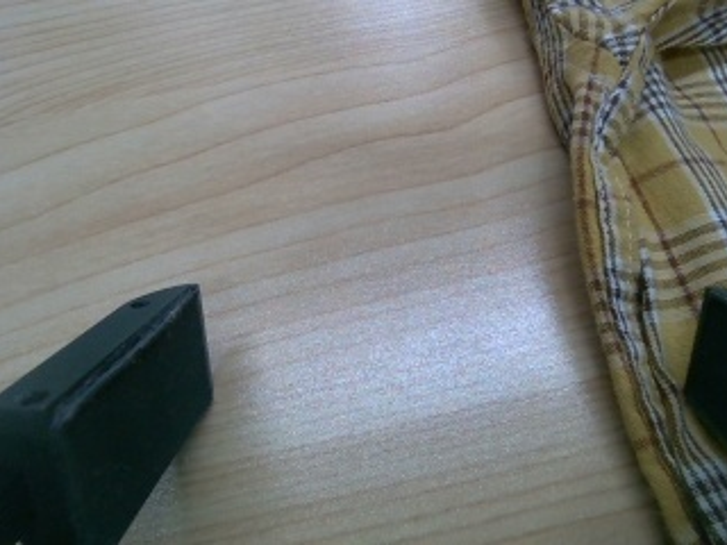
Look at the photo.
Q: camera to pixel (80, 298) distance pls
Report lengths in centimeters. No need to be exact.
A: About 11 cm.
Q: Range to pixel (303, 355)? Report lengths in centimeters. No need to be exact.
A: About 10 cm.
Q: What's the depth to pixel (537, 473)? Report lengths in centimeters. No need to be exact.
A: About 9 cm.
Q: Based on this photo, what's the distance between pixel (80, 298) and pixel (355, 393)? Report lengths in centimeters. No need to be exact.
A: About 6 cm.
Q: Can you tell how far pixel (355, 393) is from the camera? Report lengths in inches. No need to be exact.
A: About 4 in.
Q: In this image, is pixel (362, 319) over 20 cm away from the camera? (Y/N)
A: N.
